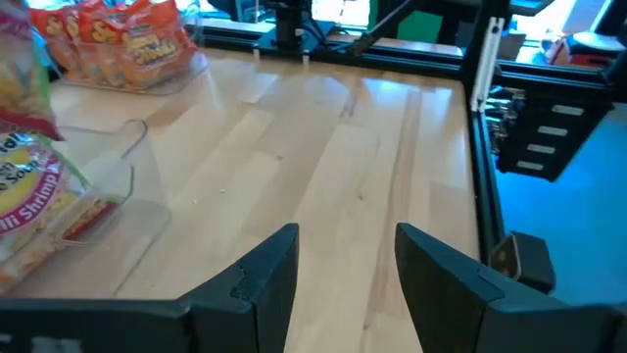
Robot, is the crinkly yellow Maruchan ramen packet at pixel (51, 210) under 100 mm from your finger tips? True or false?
False.
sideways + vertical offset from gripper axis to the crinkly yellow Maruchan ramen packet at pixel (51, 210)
244 mm left, then 64 mm down.
